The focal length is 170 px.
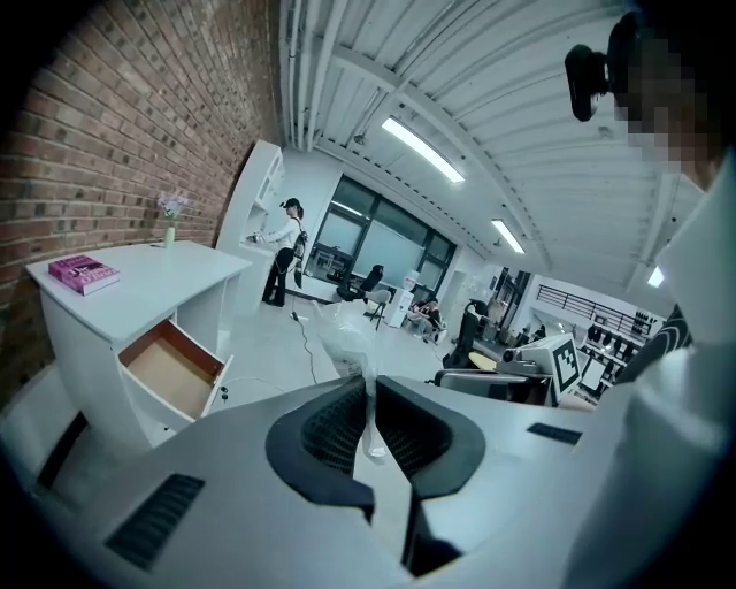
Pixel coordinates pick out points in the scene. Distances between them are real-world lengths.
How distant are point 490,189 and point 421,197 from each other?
1620 mm

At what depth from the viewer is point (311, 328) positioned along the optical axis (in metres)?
2.323

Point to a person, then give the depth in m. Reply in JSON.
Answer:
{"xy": [283, 249], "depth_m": 2.258}

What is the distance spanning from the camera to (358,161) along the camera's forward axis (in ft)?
9.708

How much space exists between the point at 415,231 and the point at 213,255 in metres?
4.216

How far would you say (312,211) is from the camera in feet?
9.964

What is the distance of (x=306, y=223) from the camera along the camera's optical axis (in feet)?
10.028

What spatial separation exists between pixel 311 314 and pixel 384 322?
173.5 centimetres

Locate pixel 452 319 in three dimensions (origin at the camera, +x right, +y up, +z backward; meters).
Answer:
(2.276, -0.744, -4.374)

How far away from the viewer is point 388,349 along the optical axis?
8.668 feet

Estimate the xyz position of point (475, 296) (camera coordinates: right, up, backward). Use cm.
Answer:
(307.2, -13.3, -450.3)

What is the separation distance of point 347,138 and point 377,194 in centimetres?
140.9

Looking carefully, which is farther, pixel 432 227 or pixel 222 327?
pixel 432 227

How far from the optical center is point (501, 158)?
1.558 metres

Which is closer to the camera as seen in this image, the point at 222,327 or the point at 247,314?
the point at 222,327

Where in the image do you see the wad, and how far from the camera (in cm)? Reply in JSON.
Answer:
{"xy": [342, 342], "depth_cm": 10.3}

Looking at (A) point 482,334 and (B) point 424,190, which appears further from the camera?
(A) point 482,334

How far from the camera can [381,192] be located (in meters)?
3.551

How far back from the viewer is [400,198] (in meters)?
3.550
